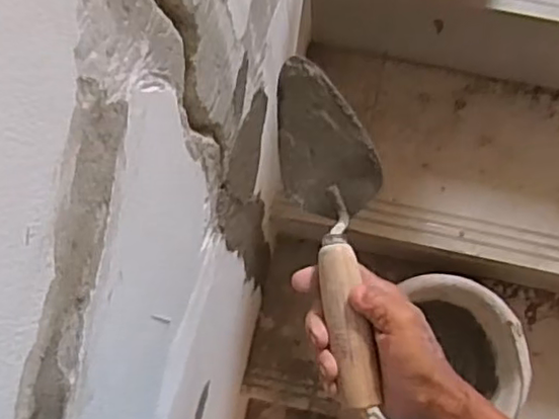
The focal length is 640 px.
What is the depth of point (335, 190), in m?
0.485
